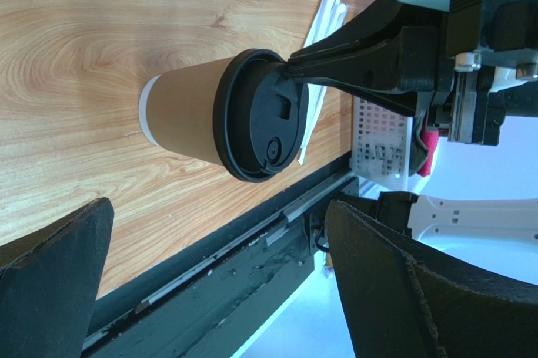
Query: If the hand keeps moving straight where it points, how far until the fingertips are level with the round black lid at (260, 98)? No need to be exact.
Result: 0.09 meters
Query: Is the gripper's aim off the round black lid at (260, 98) by no more than 0.02 meters?
Result: nope
